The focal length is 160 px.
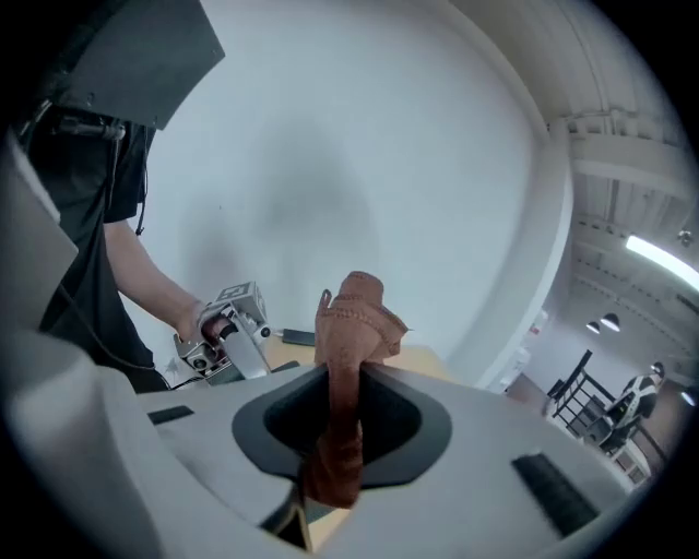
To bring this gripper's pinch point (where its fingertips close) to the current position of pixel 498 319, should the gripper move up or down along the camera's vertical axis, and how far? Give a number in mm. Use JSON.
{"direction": "down", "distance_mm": 243}

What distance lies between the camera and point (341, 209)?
1.661 feet

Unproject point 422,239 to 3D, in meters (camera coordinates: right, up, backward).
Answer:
(0.299, 0.159, -0.631)

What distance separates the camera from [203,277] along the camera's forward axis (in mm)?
455

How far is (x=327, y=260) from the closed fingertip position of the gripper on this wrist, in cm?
47.0

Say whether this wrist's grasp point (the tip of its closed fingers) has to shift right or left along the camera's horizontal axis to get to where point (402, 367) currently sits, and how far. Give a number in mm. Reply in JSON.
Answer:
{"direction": "right", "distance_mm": 241}

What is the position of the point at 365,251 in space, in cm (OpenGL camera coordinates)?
(5.9, 9.7, -58.3)

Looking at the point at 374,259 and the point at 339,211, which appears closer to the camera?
the point at 339,211

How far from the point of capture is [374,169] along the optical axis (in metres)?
0.48

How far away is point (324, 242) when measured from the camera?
0.53 meters

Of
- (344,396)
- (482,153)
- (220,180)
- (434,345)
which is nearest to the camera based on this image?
(344,396)

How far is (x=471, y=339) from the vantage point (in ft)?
3.53

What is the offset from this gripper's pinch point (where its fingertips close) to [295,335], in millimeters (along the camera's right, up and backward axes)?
(-194, -163, -482)

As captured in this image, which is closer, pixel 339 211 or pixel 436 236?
pixel 339 211

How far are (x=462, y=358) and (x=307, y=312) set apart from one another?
4.212 feet

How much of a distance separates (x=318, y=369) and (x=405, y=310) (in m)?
0.72

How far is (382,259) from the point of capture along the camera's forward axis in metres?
0.61

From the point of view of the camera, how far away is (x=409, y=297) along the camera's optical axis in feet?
2.37

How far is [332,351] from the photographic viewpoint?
0.308ft

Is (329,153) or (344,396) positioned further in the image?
(329,153)

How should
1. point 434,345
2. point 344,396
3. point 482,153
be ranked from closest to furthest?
1. point 344,396
2. point 482,153
3. point 434,345

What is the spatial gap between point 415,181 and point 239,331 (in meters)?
0.67

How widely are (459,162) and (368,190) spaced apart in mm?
467

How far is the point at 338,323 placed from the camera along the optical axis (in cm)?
9.8

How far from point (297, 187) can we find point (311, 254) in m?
0.22

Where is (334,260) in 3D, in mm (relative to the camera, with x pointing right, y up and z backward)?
(-48, 63, -564)

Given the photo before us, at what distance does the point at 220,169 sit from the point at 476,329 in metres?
1.69
